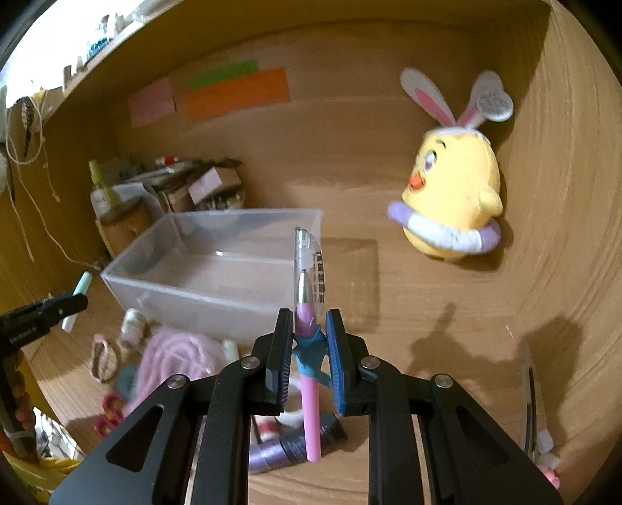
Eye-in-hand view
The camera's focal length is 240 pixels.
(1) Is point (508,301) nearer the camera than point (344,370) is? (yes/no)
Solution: no
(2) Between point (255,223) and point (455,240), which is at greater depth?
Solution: point (255,223)
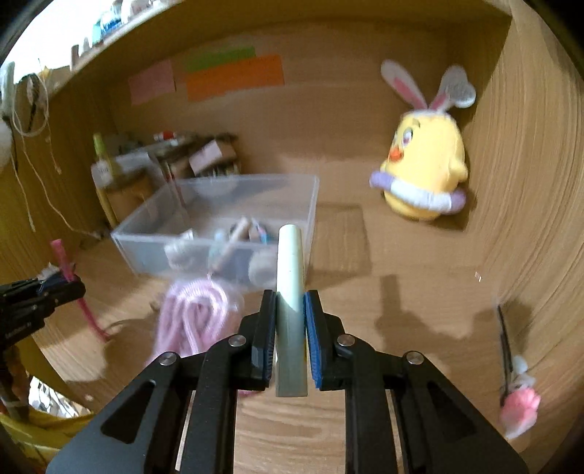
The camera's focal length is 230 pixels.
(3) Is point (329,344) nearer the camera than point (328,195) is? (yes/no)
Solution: yes
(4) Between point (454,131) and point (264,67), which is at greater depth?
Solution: point (264,67)
